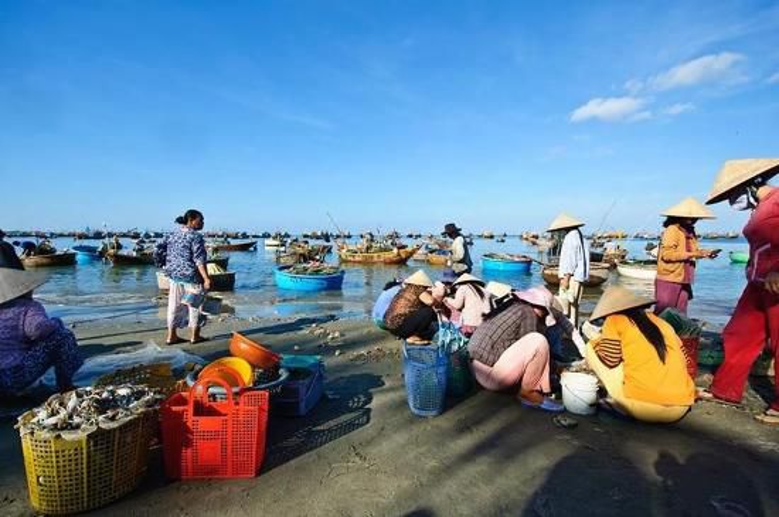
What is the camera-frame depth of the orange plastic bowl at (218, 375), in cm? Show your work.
Opposite edges: (197, 377), (245, 382)
Actual size across the line of sight ~ 35.7 cm
Size in the image = sqrt((245 - 197)**2 + (382 - 377)**2) = 48 px
Focal length ~ 420 px
Depth = focal length * actual size / size in the image = 420 * 35.7 / 48 = 312.4 cm
